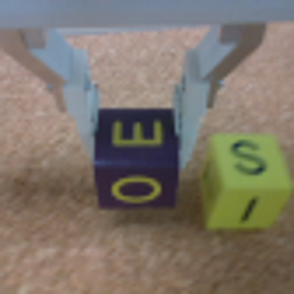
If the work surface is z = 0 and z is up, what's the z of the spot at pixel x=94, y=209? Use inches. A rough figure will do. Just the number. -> 0
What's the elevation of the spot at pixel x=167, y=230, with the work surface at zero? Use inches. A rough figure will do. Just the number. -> 0
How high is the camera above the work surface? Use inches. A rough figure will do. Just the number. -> 6
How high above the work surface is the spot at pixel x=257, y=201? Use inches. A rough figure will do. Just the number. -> 1
